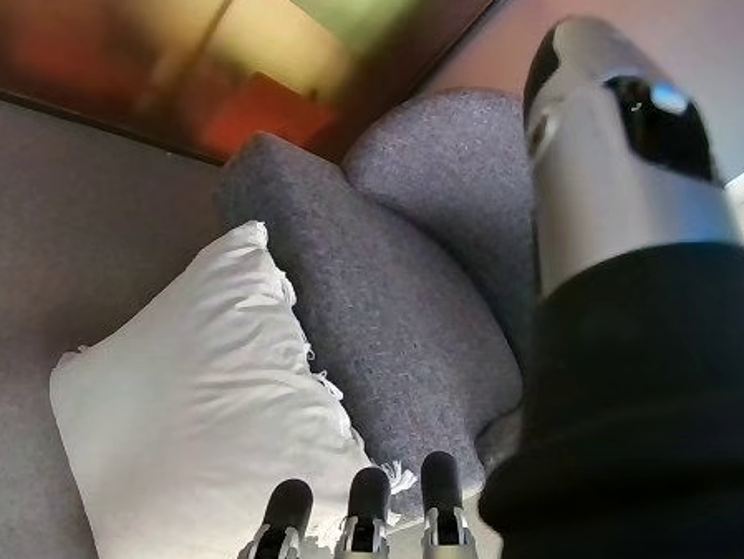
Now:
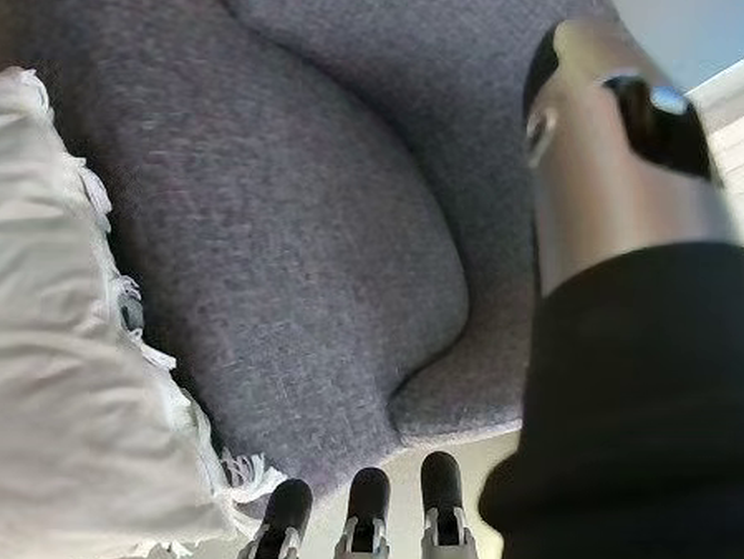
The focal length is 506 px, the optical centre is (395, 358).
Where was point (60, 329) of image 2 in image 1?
[283, 368]
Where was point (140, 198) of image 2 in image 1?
[314, 296]
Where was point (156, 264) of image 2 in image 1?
[323, 336]
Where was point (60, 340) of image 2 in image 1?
[283, 375]
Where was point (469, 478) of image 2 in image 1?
hidden
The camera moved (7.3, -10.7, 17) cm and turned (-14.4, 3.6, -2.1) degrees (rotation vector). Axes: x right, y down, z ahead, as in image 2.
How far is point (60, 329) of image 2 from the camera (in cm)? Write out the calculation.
Same point in image 1: (283, 368)
Lens distortion: small
Corrected for the turn = (283, 368) rotated by (14.4, -3.6, 2.1) degrees = (247, 233)
Disparity in x = 247 - 60 = 187 px
Pixels from centre = 247 - 395 = -148 px
Depth = (focal length * move right - pixels from centre * move ahead) / disparity = (506 * 7.3 - (-148) * 17) / 187 = (3693.8 - (-2516)) / 187 = 6209.8 / 187 = 33.2 cm
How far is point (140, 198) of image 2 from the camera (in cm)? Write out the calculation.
Same point in image 1: (314, 296)
Lens distortion: small
Corrected for the turn = (314, 296) rotated by (14.4, -3.6, 2.1) degrees = (279, 154)
Disparity in x = 279 - 140 = 139 px
Pixels from centre = 279 - 395 = -116 px
Depth = (focal length * move right - pixels from centre * move ahead) / disparity = (506 * 7.3 - (-116) * 17) / 139 = (3693.8 - (-1972)) / 139 = 5665.8 / 139 = 40.8 cm
